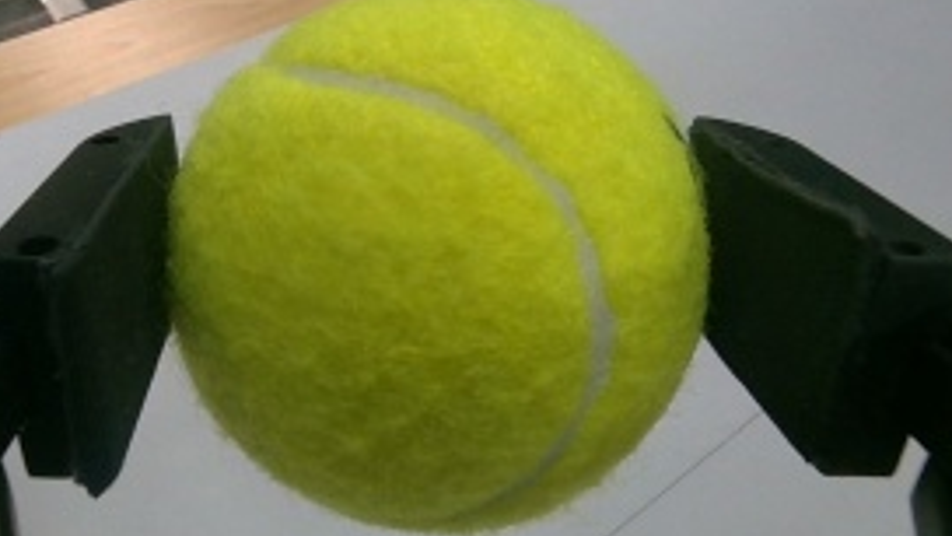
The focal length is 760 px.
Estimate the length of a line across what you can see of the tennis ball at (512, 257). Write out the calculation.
Physical span ~ 6.5 cm
Edge pixels: (173, 257), (705, 257)
Span in pixels = 705 - 173 = 532 px
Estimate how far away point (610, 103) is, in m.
0.09
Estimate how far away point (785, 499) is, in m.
0.25
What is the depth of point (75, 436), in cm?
8.0
